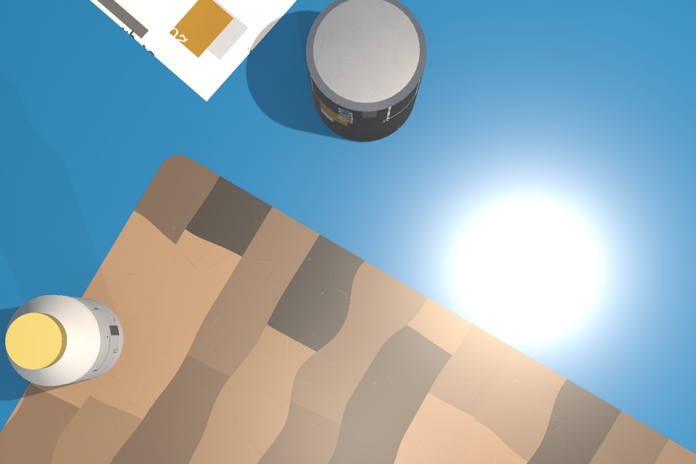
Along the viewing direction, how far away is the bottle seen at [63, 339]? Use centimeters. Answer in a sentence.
The bottle seen at [63, 339] sits 68 centimeters from the camera.
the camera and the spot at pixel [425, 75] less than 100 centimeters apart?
Yep
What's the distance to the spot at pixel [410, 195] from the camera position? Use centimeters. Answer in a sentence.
Measured from the camera, the spot at pixel [410, 195] is 81 centimeters away.
